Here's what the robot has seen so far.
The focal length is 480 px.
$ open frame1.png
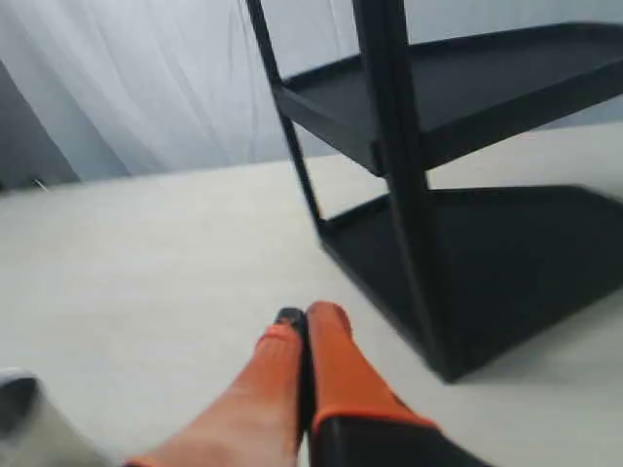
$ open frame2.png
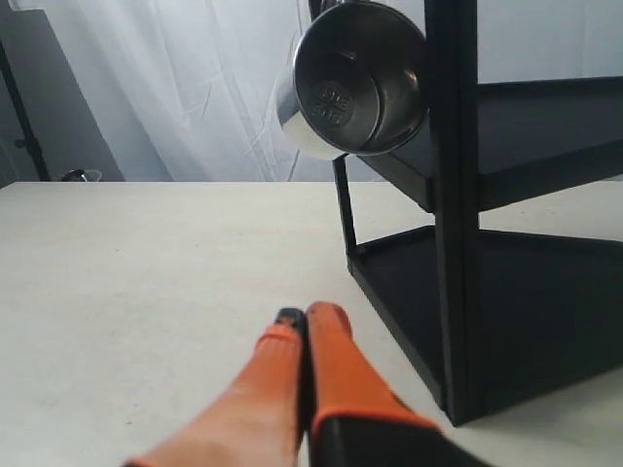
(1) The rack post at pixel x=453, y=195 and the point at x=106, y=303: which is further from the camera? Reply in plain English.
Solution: For the rack post at pixel x=453, y=195 versus the point at x=106, y=303, the deeper object is the point at x=106, y=303.
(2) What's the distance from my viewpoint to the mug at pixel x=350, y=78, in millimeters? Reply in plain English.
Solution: The mug at pixel x=350, y=78 is at a depth of 294 mm.
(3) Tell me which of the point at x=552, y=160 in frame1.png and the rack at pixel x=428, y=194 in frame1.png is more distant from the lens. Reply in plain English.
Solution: Out of the point at x=552, y=160 in frame1.png and the rack at pixel x=428, y=194 in frame1.png, the one further from the camera is the point at x=552, y=160 in frame1.png.
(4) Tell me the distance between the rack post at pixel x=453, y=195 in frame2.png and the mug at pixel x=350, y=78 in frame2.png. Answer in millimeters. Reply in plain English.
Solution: The estimated distance from the mug at pixel x=350, y=78 in frame2.png to the rack post at pixel x=453, y=195 in frame2.png is 97 mm.
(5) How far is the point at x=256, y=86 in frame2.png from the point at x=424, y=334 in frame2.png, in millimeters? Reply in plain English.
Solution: The actual distance between the point at x=256, y=86 in frame2.png and the point at x=424, y=334 in frame2.png is close to 551 mm.
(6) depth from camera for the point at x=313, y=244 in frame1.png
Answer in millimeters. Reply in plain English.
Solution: The point at x=313, y=244 in frame1.png lies at roughly 526 mm from the camera.
